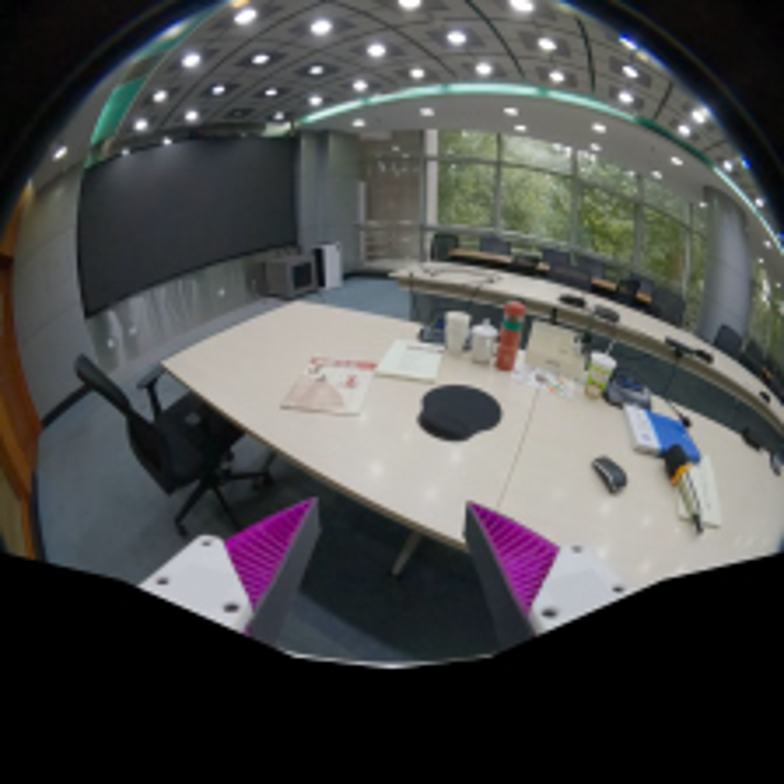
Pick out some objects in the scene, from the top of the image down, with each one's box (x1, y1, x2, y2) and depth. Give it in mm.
black office chair: [430, 234, 458, 262], 4617 mm
black office chair: [480, 234, 511, 256], 4187 mm
black office chair: [574, 256, 606, 280], 3795 mm
black office chair: [550, 266, 592, 290], 2491 mm
black office chair: [616, 280, 640, 308], 2291 mm
red cylindrical bottle: [497, 301, 525, 371], 867 mm
white cup: [444, 312, 469, 357], 978 mm
white cup: [472, 318, 497, 364], 935 mm
black office chair: [74, 354, 273, 536], 1057 mm
white cup: [584, 354, 616, 399], 756 mm
black computer mouse: [592, 455, 626, 494], 522 mm

